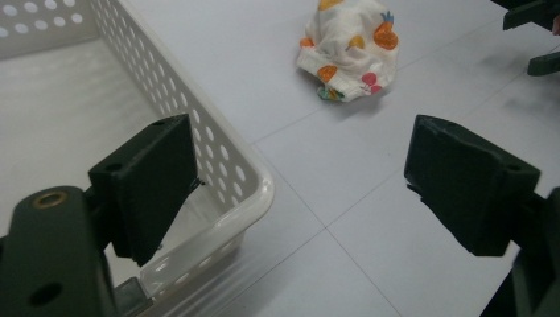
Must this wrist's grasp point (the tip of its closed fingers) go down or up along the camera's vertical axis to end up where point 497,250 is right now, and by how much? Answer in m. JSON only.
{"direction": "down", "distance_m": 0.029}

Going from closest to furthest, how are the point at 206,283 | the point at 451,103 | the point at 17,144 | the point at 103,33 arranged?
1. the point at 206,283
2. the point at 17,144
3. the point at 103,33
4. the point at 451,103

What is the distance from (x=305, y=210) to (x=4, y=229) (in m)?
0.195

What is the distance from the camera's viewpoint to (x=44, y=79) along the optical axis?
250 millimetres

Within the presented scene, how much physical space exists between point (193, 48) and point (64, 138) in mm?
154

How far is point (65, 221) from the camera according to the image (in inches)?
2.34

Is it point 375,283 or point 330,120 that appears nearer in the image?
point 375,283

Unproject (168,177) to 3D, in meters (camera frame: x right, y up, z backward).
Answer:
(-0.034, -0.006, -0.087)

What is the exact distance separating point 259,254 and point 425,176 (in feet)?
0.428

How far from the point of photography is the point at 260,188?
125 millimetres

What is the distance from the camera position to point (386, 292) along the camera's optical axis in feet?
0.632

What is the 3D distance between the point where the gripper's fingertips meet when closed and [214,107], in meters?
0.060

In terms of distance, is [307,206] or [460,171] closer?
[460,171]

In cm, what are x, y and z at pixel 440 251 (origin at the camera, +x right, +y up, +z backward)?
(12.2, -7.1, -21.6)

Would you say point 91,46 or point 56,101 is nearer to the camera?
point 56,101

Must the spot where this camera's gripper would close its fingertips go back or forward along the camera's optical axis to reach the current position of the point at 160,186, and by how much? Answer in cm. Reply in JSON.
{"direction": "back", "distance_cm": 2.5}

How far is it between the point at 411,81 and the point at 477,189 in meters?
0.295

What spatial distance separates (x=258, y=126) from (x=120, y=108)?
118 mm

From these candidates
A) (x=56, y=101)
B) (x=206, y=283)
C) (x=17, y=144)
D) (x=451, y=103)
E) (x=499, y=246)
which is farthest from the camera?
(x=451, y=103)

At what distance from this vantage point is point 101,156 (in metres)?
0.215

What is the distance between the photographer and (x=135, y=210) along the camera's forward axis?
2.84 inches

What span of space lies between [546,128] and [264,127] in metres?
0.325

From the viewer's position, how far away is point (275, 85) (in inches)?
11.57

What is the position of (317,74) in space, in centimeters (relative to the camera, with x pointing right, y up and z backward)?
(3.7, 8.3, -28.4)

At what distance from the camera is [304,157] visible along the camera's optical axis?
0.246m

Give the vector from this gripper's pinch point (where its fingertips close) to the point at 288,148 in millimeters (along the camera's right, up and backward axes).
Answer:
(3, 4, -142)

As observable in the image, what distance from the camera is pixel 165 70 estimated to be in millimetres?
174
